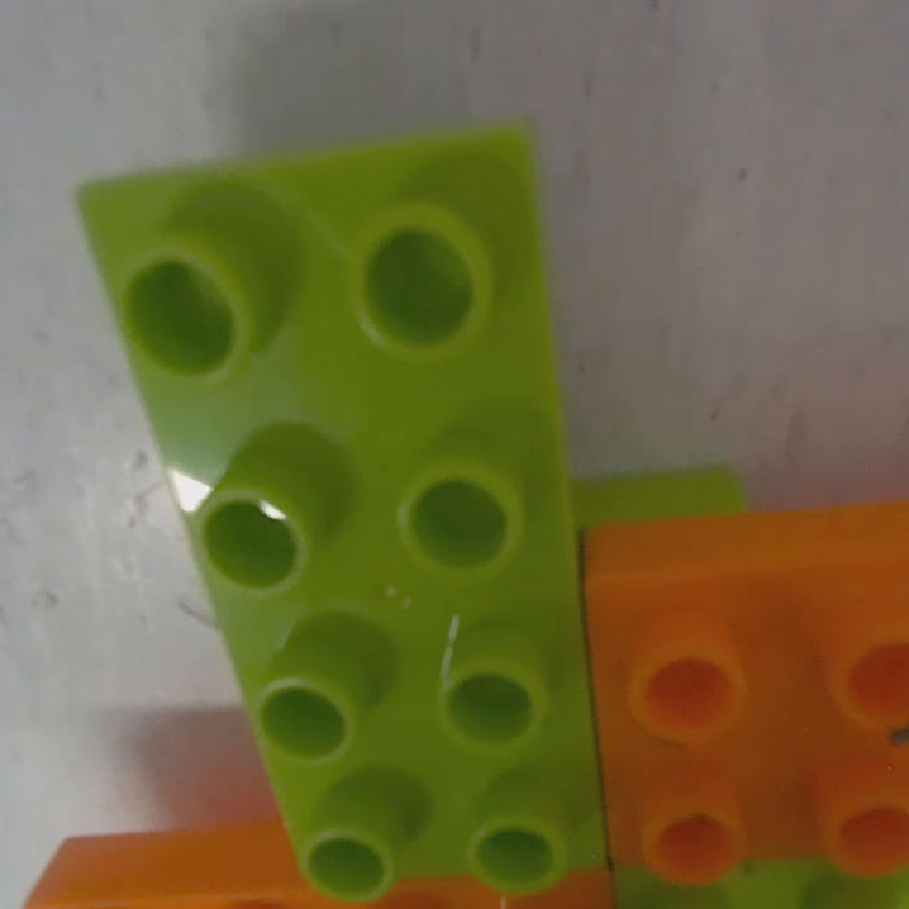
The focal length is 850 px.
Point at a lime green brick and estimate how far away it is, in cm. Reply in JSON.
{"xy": [327, 289], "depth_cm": 6.2}
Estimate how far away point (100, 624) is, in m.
0.098
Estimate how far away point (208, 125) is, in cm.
7.4
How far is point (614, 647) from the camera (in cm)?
7.4
